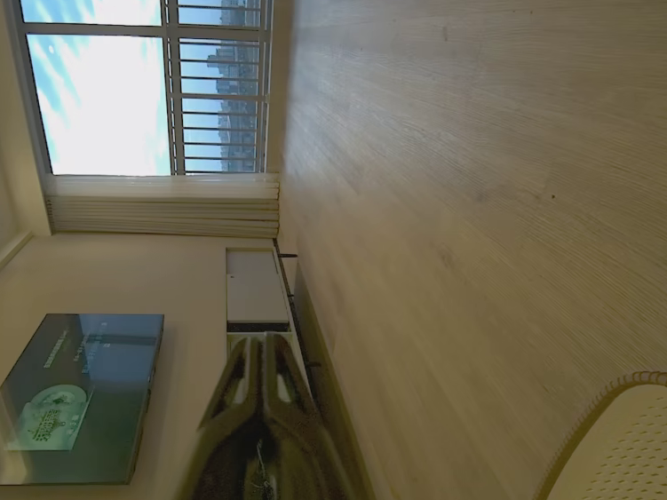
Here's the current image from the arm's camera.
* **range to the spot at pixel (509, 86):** 85 cm
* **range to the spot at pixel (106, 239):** 379 cm
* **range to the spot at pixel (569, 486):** 48 cm
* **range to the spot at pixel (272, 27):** 358 cm
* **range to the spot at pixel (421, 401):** 118 cm
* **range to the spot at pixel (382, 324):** 148 cm
